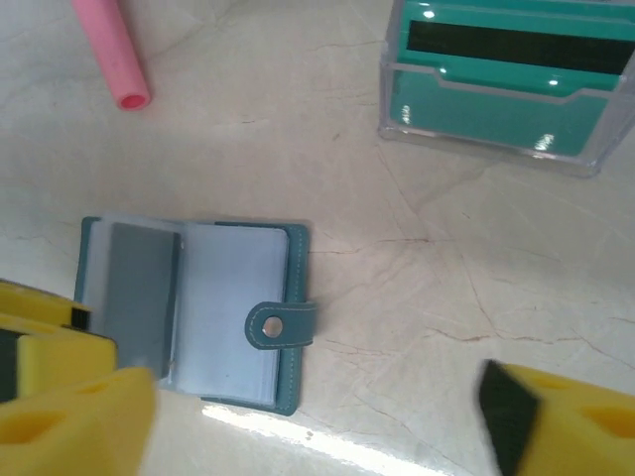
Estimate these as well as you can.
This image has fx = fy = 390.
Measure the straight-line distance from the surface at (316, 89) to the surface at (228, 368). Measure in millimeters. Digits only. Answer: 166
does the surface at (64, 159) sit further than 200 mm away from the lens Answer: yes
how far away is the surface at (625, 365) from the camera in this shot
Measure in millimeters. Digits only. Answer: 172
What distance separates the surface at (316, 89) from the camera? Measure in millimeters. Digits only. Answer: 226
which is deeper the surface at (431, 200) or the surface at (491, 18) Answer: surface at (431, 200)
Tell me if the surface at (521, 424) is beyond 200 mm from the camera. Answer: no
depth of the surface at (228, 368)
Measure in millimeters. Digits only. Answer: 216
